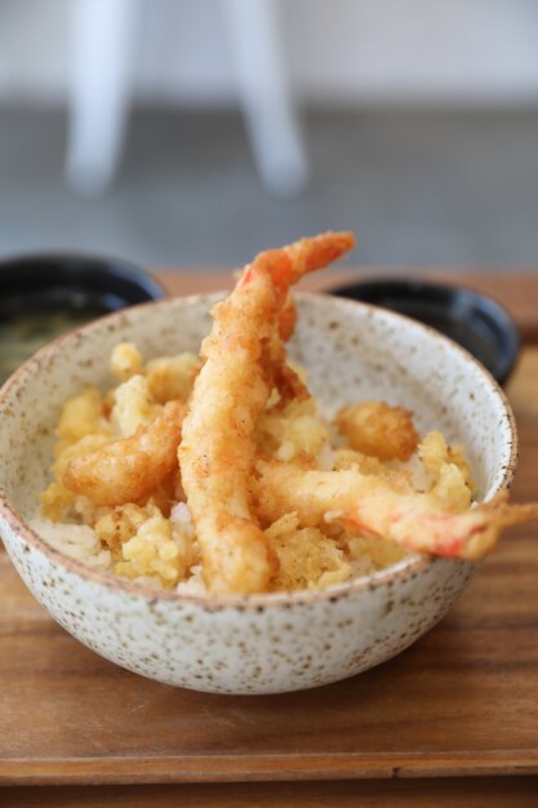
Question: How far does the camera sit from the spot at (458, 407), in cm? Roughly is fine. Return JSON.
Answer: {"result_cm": 47}

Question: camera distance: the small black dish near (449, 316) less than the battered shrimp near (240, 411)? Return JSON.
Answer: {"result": false}

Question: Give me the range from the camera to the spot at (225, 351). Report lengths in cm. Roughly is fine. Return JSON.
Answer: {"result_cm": 43}

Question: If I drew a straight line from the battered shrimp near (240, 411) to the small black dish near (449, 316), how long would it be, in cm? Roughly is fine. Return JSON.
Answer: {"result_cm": 18}

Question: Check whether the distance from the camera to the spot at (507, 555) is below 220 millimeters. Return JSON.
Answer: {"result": false}

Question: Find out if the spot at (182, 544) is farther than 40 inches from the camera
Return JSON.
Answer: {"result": false}

